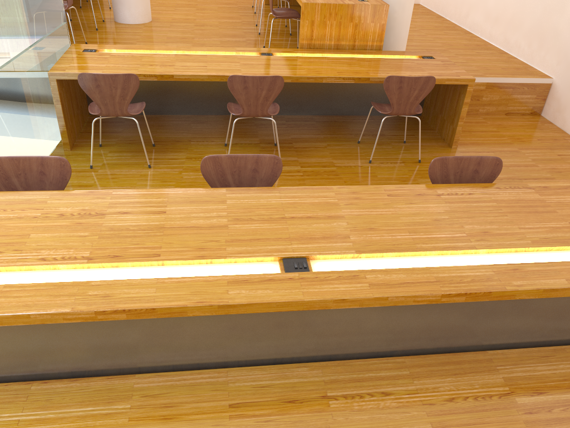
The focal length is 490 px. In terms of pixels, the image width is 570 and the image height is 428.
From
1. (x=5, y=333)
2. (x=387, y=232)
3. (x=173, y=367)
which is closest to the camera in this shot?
(x=5, y=333)

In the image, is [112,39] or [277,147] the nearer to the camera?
[277,147]

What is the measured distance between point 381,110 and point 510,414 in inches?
102

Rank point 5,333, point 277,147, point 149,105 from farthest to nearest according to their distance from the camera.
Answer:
point 149,105 > point 277,147 > point 5,333

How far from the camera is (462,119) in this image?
160 inches

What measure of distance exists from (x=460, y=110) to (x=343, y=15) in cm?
128

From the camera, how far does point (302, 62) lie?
3986 millimetres

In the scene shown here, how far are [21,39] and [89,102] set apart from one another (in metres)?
0.69

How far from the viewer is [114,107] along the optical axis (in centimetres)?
337

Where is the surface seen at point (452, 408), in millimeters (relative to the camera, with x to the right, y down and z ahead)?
(579, 669, 1703)

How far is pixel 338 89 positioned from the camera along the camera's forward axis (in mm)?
4540

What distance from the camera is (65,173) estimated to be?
2252mm

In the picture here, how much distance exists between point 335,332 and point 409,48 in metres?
4.48

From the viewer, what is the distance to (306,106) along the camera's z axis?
4.59 m

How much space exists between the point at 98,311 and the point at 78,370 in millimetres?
305

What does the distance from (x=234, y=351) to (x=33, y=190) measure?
1256mm

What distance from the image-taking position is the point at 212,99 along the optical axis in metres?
4.44

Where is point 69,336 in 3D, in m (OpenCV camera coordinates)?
(-0.71, 0.41, 1.63)

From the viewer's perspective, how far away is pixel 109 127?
4.16 m

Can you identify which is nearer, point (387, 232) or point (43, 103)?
point (387, 232)

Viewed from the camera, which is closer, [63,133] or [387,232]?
[387,232]

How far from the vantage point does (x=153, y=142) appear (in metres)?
3.90

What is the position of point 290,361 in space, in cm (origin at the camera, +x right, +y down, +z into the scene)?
(2, 55, 184)
